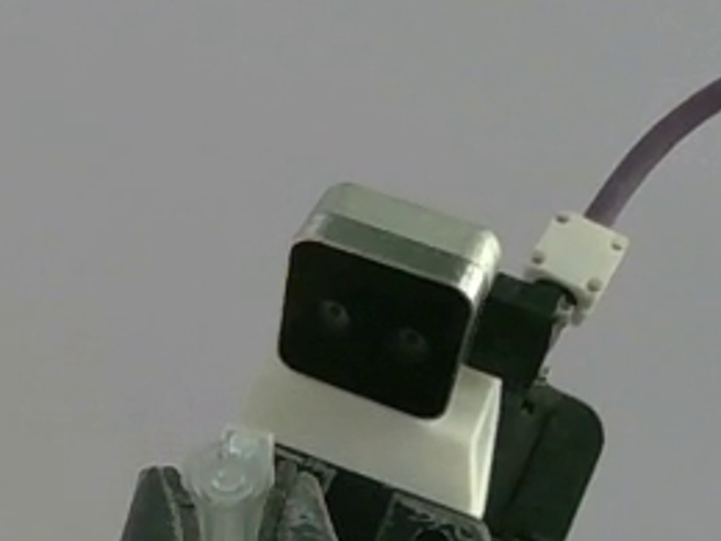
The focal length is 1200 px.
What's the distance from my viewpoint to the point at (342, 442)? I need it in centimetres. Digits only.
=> 27
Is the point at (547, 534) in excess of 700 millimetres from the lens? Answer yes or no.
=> No.
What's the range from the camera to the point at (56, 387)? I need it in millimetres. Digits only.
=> 737
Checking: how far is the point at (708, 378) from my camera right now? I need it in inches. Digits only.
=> 29
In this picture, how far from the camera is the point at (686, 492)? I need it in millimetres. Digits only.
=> 726
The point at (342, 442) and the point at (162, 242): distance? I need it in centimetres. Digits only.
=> 51
